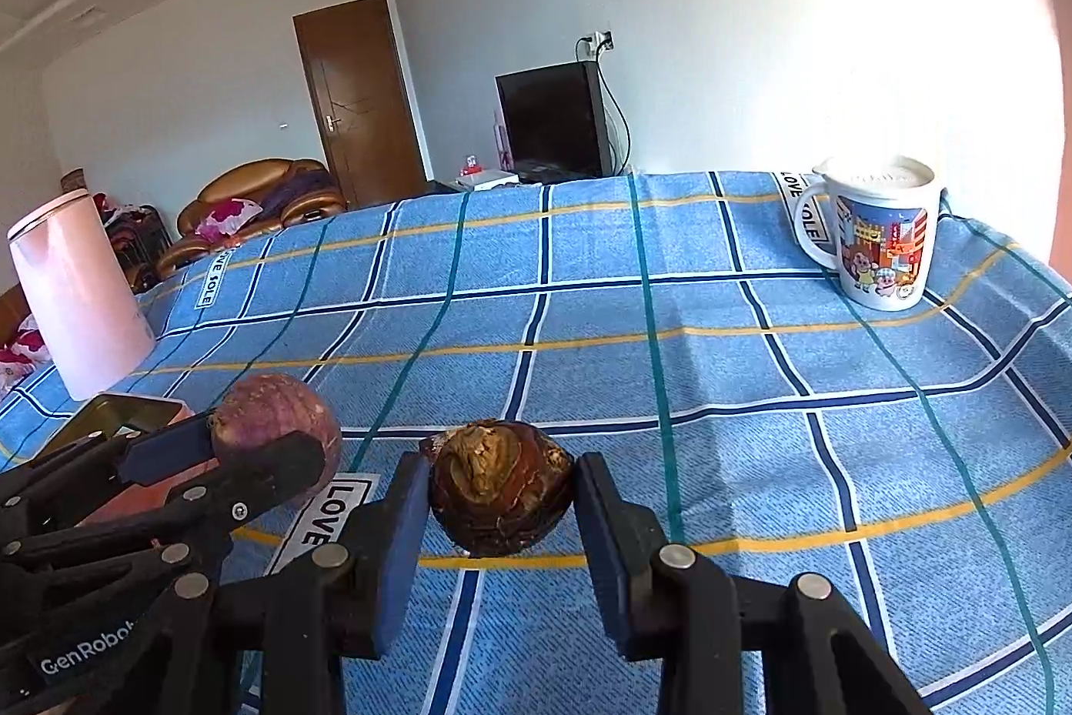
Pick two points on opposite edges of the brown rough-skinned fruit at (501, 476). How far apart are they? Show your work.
Real size ≈ 3.5 cm
Edge pixels: (495, 419), (510, 555)
Size in the image = √((510 - 495)² + (555 - 419)²) = 137 px
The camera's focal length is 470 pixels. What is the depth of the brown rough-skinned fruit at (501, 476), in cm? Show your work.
Distance from the camera = focal length × real size / size in the image = 470 × 3.5 / 137 = 12.0 cm
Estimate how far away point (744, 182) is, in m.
0.362
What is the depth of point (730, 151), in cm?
116.2
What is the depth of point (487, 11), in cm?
209.5
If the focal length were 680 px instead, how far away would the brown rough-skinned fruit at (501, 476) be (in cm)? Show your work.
Distance from the camera = focal length × real size / size in the image = 680 × 3.5 / 137 = 17.4 cm
